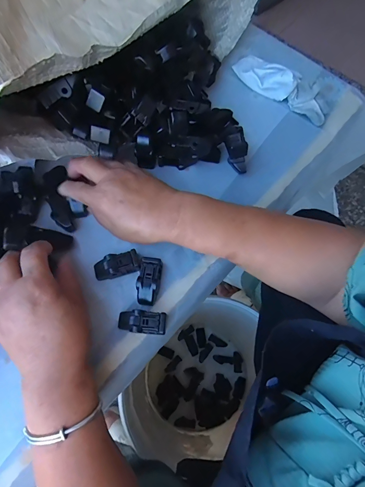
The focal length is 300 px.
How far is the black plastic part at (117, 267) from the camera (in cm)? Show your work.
Edges: (94, 270), (140, 259)
Actual size ≈ 5.2 cm
Size in the image = √((140 - 94)² + (270 - 259)²) = 47 px
Depth = focal length · actual size / size in the image = 300 · 5.2 / 47 = 33.2 cm
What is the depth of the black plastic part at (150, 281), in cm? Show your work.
Edges: (151, 257), (145, 305)
Actual size ≈ 5.3 cm
Size in the image = √((151 - 145)² + (305 - 257)²) = 48 px
Depth = focal length · actual size / size in the image = 300 · 5.3 / 48 = 33.1 cm
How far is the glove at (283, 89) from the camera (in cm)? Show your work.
Edges: (232, 66), (325, 118)
Actual size ≈ 15.0 cm
Size in the image = √((325 - 232)² + (118 - 66)²) = 107 px
Depth = focal length · actual size / size in the image = 300 · 15.0 / 107 = 42.1 cm
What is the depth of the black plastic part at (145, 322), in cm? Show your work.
Edges: (118, 319), (165, 324)
Actual size ≈ 4.9 cm
Size in the image = √((165 - 118)² + (324 - 319)²) = 47 px
Depth = focal length · actual size / size in the image = 300 · 4.9 / 47 = 31.3 cm
